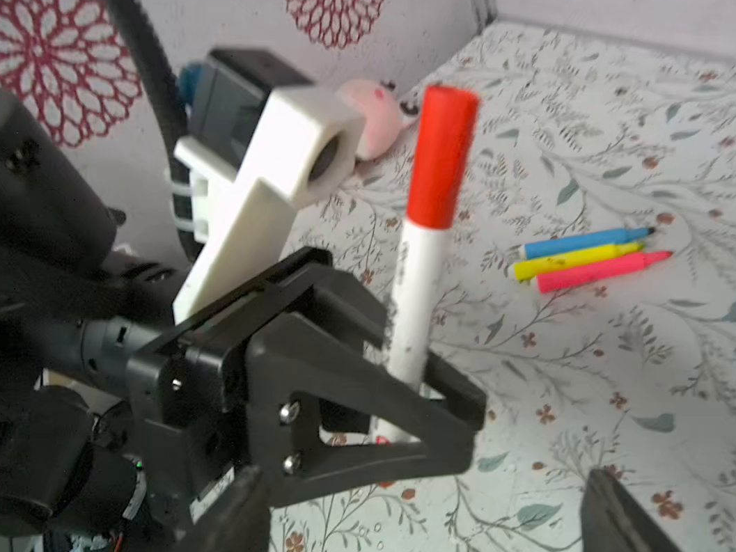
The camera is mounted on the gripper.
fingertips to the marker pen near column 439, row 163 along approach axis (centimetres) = 6
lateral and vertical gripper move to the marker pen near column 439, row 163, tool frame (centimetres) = right by 1 and up by 4
